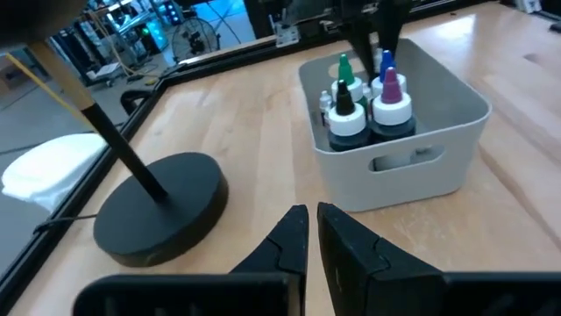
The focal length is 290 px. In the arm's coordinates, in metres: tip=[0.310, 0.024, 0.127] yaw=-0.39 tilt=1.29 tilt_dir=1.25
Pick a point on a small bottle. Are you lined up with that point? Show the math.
Small bottle: pixel (349, 134)
Where the gripper would land if lowered vertically: below the image
Gap right in the image ≈ 0.031 m
Gap up in the image ≈ 0.110 m
Image right, in the arm's axes = (cos(yaw), sin(yaw)) = (cos(-0.39), sin(-0.39)) = (0.925, -0.380)
Image up, in the arm's axes = (-sin(yaw), cos(yaw)) = (0.380, 0.925)
Move = gap right × image right + gap up × image up = 0.031 × (0.925, -0.380) + 0.110 × (0.380, 0.925) = (0.070, 0.090) m
Target = tip + move = (0.310, 0.024) + (0.070, 0.090) = (0.380, 0.114) m
Distance to move = √(0.070² + 0.090²) = 0.114 m
Lined up (within 0.02 m)? 0.114 ≥ 0.02, so no
